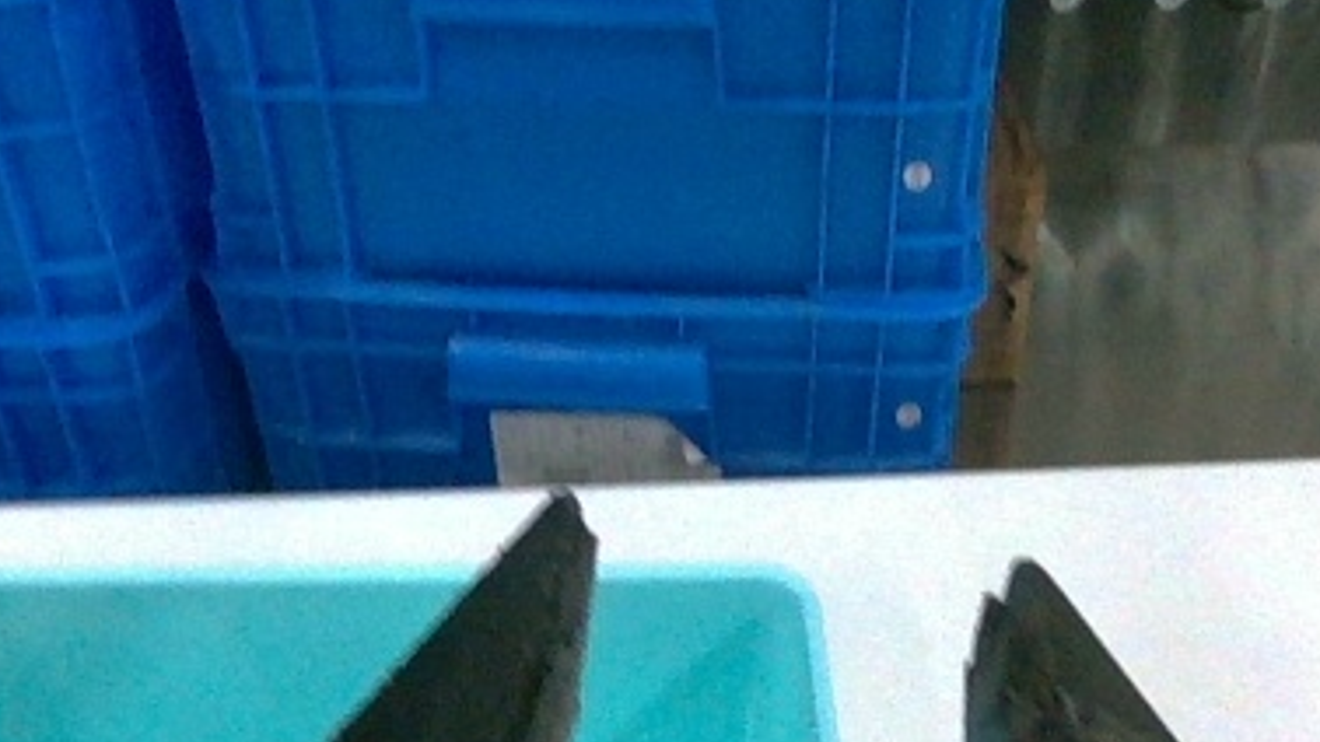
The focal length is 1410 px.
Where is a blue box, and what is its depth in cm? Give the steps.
Location: (481, 78)
Opposite edges: (198, 81), (1000, 6)
Apparent size = √((1000 - 198)² + (81 - 6)²) = 805 px
Physical size ≈ 29.2 cm
Distance = focal length × physical size / apparent size = 1410 × 29.2 / 805 = 51.1 cm
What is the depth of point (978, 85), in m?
0.51
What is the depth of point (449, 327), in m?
0.56
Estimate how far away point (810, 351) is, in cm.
55.5
